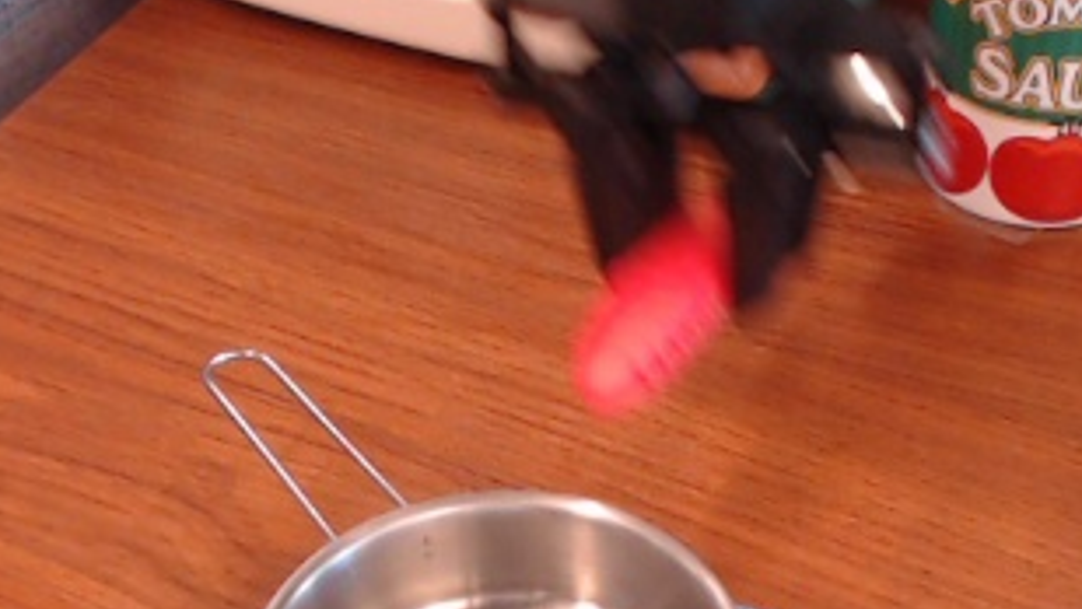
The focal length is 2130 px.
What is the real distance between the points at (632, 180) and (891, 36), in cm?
6.5
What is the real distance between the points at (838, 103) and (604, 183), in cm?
5.3
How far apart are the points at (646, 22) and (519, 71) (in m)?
0.04
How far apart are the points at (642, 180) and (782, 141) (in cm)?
4.3
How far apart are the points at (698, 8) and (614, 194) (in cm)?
5.0
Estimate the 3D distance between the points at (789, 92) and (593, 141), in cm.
4.4
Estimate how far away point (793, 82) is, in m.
0.43
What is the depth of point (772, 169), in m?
0.43
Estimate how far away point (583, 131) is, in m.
0.45
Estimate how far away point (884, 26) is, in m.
0.43
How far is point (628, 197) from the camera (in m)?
0.46
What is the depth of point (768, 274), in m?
0.45
